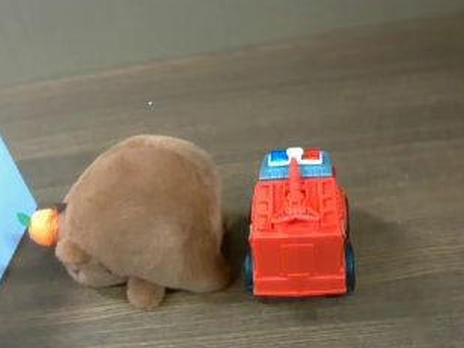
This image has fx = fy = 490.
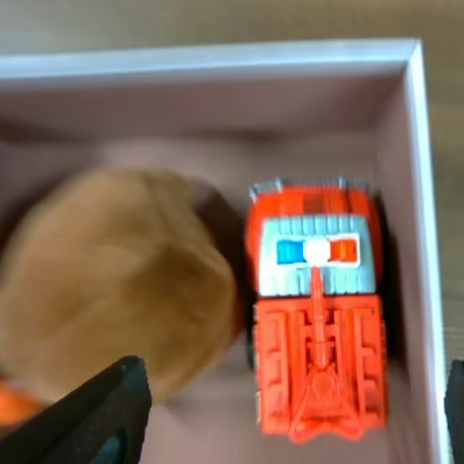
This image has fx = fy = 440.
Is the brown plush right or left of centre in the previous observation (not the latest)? left
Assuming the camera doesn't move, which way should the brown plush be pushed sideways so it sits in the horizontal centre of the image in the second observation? right
